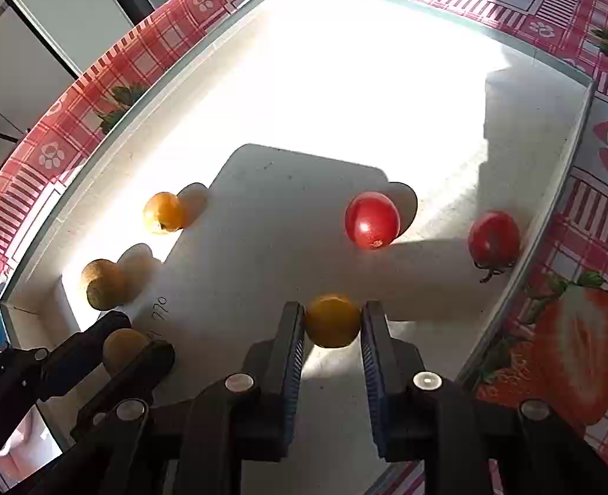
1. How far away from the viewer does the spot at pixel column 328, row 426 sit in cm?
Approximately 13.0 cm.
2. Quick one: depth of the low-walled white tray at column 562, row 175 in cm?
Approximately 10.8 cm.
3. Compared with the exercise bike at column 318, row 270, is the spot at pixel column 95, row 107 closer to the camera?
Can't see any exercise bike.
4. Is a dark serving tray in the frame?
No.
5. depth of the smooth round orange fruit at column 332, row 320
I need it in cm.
Approximately 12.0 cm.
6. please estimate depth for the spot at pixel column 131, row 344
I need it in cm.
Approximately 14.4 cm.
